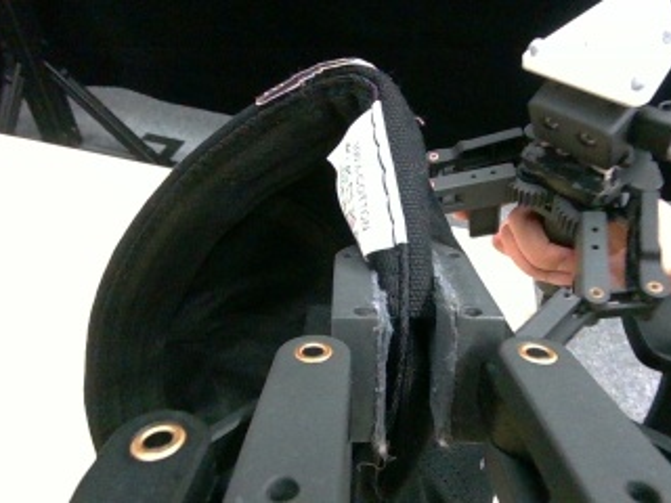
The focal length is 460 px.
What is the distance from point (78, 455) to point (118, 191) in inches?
9.33

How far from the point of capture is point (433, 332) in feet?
0.310

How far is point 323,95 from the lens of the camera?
12.4 centimetres

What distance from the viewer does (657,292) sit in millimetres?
177

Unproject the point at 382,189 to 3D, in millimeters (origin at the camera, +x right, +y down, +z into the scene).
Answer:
(11, -14, 105)

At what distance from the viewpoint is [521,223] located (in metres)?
0.263

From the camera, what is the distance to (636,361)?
1.160m

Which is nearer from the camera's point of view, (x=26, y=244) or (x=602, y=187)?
(x=602, y=187)

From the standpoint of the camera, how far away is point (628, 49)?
0.585 feet

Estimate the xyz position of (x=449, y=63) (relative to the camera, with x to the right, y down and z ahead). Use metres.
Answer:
(0.305, -0.501, 1.199)

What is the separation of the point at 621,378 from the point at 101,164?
48.75 inches

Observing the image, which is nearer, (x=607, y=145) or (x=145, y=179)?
(x=607, y=145)

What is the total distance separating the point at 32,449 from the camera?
262 millimetres

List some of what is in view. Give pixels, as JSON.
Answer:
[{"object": "band", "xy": [405, 242]}]

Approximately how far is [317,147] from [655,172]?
16.9 cm

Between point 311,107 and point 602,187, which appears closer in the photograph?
point 311,107

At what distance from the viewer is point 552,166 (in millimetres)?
221

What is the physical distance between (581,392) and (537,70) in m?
0.180
